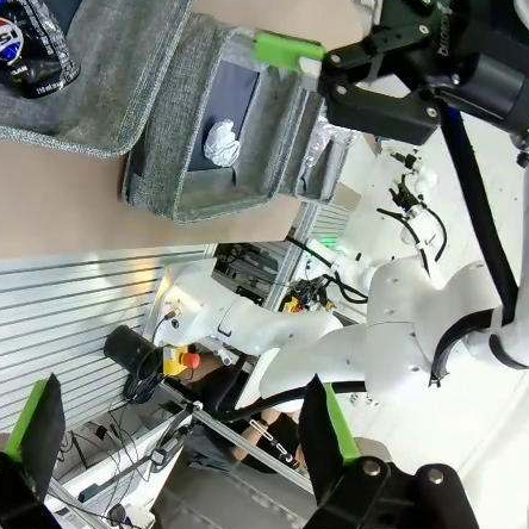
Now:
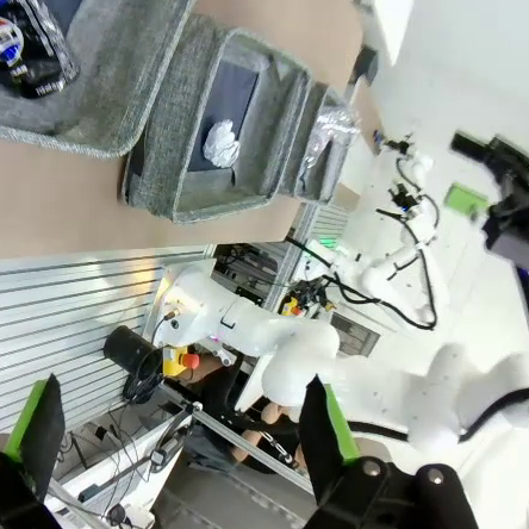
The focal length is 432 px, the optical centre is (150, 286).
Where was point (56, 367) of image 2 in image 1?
[55, 367]
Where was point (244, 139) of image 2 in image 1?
[245, 139]
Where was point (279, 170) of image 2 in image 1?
[280, 170]
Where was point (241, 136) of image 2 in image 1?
[241, 136]
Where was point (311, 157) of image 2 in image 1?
[312, 157]
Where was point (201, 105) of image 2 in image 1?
[202, 105]
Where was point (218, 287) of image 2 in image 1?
[219, 287]
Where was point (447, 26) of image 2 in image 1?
hidden
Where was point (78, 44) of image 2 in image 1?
[78, 44]
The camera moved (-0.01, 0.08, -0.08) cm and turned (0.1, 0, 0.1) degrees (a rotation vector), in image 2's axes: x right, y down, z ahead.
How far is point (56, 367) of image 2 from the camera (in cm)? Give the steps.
Same point in image 1: (55, 367)
Lens distortion: small
Corrected for the turn = (55, 367) rotated by (-0.1, 0, -0.1) degrees = (55, 368)
Disparity in x = 55 - 56 = -1 px, too small to triangulate
Estimated depth ≈ 82.1 cm
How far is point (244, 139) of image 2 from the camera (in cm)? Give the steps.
Same point in image 1: (245, 139)
Lens distortion: too large to triangulate
Estimated depth ≈ 62.4 cm
